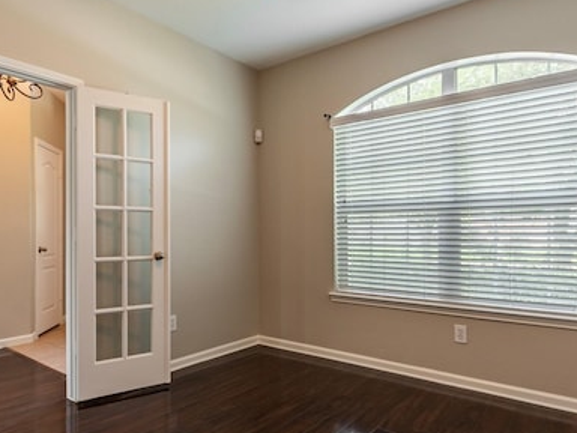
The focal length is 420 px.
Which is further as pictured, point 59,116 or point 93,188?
point 59,116

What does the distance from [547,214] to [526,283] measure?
0.47 m

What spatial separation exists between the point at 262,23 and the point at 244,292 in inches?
94.1

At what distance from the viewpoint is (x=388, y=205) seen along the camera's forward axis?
361 cm

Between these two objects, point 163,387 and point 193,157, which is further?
point 193,157

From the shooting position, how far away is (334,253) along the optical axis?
3.84 metres

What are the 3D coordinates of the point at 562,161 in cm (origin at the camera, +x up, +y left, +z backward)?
(34, -171, -295)

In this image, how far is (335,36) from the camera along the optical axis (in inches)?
145

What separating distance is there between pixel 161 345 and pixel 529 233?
2.67m

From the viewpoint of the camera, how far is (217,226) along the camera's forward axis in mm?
3822

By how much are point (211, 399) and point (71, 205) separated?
1619 millimetres

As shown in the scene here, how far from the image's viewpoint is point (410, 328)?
11.3 ft

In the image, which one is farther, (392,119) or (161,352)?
(392,119)

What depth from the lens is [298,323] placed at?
4024mm

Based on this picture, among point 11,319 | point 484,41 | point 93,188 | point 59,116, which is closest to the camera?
point 93,188

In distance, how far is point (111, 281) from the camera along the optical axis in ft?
9.26

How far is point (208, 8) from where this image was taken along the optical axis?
3133 millimetres

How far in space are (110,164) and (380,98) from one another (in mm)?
2269

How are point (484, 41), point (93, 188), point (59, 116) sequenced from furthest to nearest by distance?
point (59, 116), point (484, 41), point (93, 188)

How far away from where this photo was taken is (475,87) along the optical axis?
328cm

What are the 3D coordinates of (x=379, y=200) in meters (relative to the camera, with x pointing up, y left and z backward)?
(0.12, -0.73, -3.65)

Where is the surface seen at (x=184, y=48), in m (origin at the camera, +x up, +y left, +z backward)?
(1.43, 0.91, -3.57)

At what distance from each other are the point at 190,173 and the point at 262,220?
998 mm
